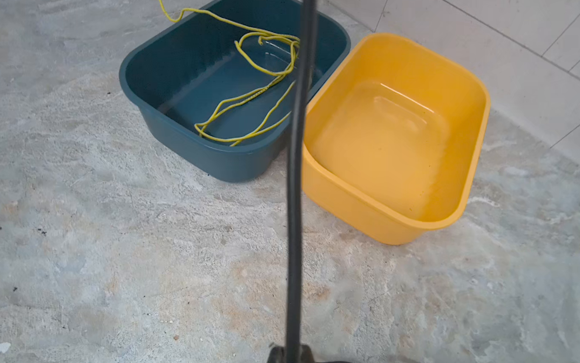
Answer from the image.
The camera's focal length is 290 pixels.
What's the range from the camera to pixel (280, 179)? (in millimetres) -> 309 mm
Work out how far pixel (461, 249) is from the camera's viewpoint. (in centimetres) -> 29.9 cm
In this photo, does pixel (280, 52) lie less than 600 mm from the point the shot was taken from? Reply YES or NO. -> YES
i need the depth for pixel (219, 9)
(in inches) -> 13.9 in
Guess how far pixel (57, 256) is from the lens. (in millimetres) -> 236 mm
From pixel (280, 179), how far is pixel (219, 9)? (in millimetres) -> 208 mm
